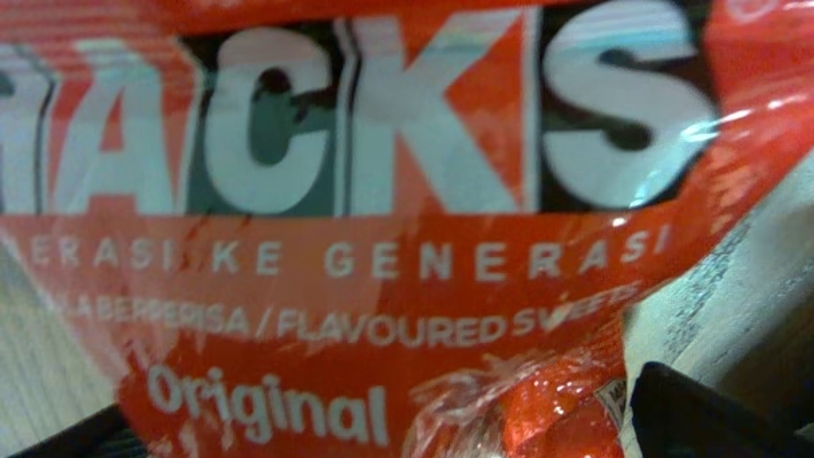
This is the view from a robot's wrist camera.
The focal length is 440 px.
Q: how far is the bag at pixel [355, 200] off the gripper centerline, left or right?
A: 0.6 centimetres left
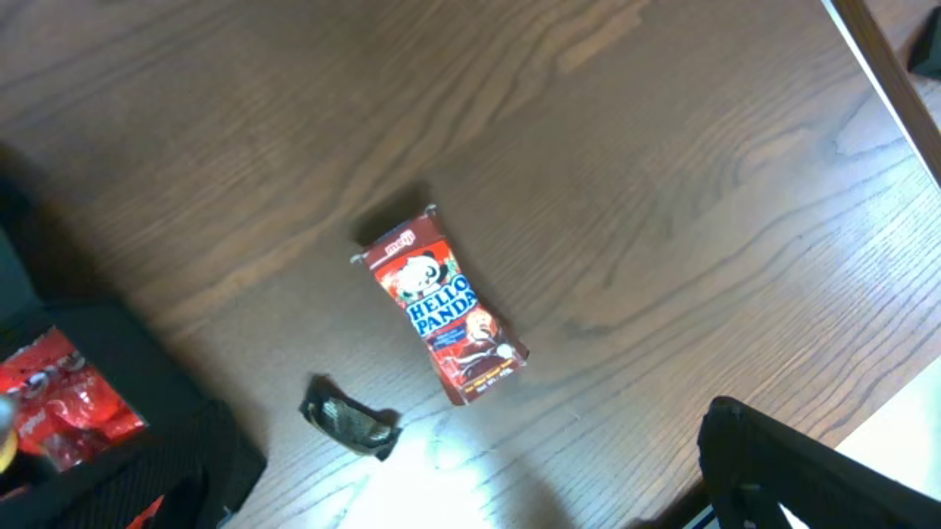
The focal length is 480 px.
Q: how far is the Hello Panda box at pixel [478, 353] off the gripper centerline, left or right?
A: 0.8 centimetres right
